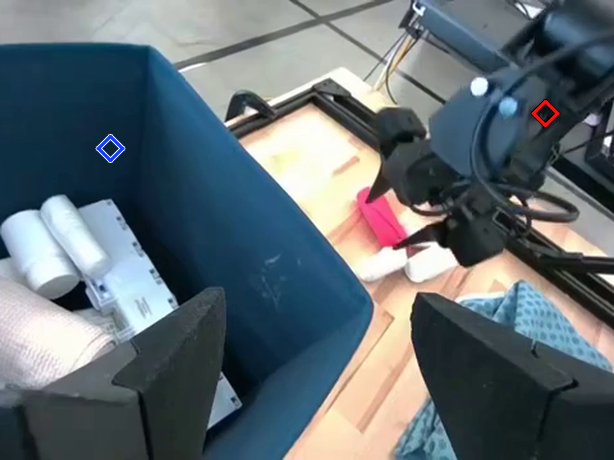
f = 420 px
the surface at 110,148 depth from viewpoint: 14.4 in
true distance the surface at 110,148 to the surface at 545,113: 14.2 in
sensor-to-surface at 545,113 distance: 12.5 in
